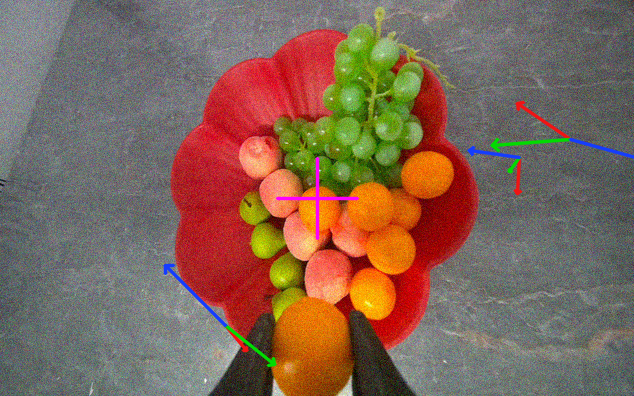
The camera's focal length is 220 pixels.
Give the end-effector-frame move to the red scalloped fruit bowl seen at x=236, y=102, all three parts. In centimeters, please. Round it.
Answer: left by 8 centimetres; up by 7 centimetres; forward by 18 centimetres
